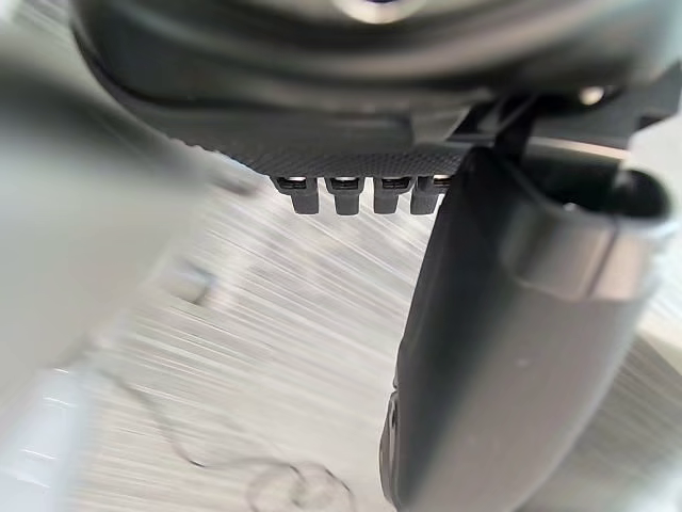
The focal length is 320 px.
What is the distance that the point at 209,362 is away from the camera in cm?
72.7

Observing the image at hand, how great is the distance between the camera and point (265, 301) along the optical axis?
2.302 feet

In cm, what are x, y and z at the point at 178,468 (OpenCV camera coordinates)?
(-45.4, 50.3, 81.5)

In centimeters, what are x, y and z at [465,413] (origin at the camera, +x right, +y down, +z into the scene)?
(1.9, 2.4, 5.5)

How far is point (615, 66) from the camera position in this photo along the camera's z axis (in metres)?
0.04

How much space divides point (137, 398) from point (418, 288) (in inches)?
34.21

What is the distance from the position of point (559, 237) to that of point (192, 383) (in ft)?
2.77

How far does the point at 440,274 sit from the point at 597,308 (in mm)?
22

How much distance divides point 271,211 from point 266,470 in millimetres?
731

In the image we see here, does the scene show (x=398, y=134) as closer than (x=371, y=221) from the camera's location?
Yes

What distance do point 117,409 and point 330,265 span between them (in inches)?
22.79

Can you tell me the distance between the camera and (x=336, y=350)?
2.610ft

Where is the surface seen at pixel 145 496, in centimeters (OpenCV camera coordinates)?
(-54.4, 58.0, 81.8)

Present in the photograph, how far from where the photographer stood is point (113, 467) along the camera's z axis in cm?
76.4

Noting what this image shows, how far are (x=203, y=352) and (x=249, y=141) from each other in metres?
0.76

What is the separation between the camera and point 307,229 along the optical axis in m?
0.66

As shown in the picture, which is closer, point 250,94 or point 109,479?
point 250,94

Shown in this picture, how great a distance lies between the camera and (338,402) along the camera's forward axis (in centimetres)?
86.3

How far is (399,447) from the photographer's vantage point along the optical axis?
70mm

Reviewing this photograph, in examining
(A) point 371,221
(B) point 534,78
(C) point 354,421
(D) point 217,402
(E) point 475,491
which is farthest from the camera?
(C) point 354,421

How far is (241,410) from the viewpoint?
0.80 metres

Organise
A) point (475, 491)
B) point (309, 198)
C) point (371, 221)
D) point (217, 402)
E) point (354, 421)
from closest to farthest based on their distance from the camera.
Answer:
point (475, 491) → point (309, 198) → point (371, 221) → point (217, 402) → point (354, 421)
